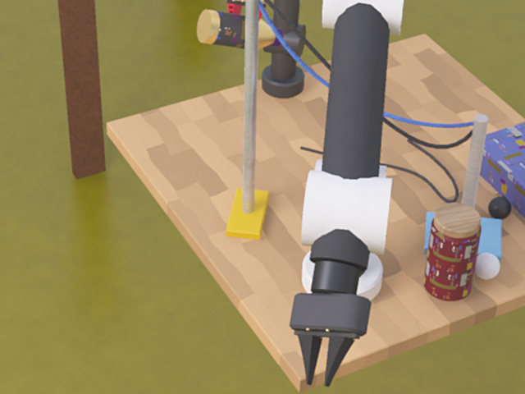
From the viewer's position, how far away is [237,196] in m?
2.292

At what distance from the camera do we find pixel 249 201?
2.239 metres

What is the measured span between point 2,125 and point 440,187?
1824 millimetres

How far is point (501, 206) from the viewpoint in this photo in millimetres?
2255

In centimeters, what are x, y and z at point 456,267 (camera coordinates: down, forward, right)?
(10.9, 206.5, 30.2)

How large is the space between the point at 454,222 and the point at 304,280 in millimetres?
260

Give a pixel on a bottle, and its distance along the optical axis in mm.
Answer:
(231,30), 2135 mm

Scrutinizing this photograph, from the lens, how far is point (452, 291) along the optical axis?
2.098 meters

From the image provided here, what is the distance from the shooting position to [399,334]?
2058mm

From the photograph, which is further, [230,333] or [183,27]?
[183,27]

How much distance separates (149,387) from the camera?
3.037m

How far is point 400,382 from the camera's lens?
10.054 ft

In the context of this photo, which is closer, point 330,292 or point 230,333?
point 330,292

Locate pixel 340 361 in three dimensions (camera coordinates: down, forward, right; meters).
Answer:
(0.206, 1.659, 0.097)

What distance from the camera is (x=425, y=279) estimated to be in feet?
6.972

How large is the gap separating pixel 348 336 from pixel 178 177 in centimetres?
77.8

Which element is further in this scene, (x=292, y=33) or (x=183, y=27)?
(x=183, y=27)

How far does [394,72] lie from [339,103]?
921mm
